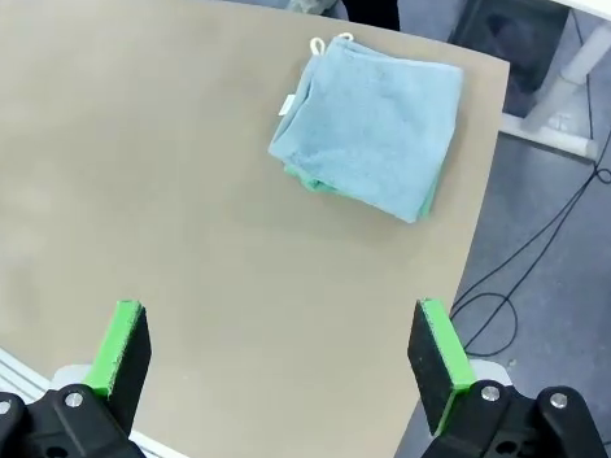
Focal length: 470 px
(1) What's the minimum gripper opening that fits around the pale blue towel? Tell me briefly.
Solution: The width of the pale blue towel is 18.5cm.
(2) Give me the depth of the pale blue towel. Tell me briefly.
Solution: The range from the camera to the pale blue towel is 51.4cm.
